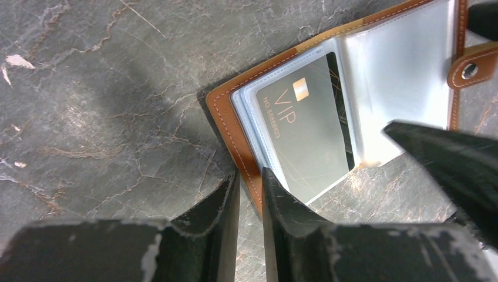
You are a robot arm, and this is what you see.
<question>If the goal is to get the card holder located at (x=394, y=48) farther from the photo's vertical midline, should I tap its right or left side?</question>
<answer>Left</answer>
<question>Is there more horizontal room between the brown leather located at (x=480, y=54) and the right edge of the photo than between it and the left edge?</question>
<answer>No</answer>
<question>Which side of the card holder located at (x=394, y=48) do I nudge, right or left, so it ends up farther from the middle of the image?</question>
<answer>Left</answer>
